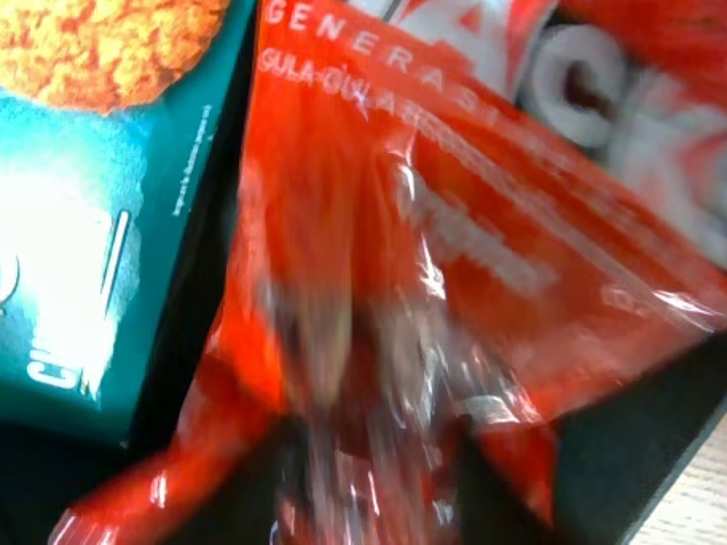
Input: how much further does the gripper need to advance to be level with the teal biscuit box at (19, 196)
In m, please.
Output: The teal biscuit box at (19, 196) is 0.030 m ahead.
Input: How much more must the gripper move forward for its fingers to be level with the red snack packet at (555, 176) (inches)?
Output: Approximately 0.2 in.
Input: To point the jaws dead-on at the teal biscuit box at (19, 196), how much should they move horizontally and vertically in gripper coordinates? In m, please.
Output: The sideways and vertical offset from the gripper's axis to the teal biscuit box at (19, 196) is 0.070 m left and 0.037 m up.
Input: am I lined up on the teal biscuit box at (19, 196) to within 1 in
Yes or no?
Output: no
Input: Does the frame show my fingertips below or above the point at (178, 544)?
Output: The fingertips appear above the point at (178, 544) in the frame.
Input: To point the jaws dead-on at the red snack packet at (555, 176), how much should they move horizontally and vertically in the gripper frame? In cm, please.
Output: The sideways and vertical offset from the gripper's axis to the red snack packet at (555, 176) is 3.0 cm right and 4.9 cm up.
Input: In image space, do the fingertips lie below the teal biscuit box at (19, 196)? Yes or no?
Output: Yes.
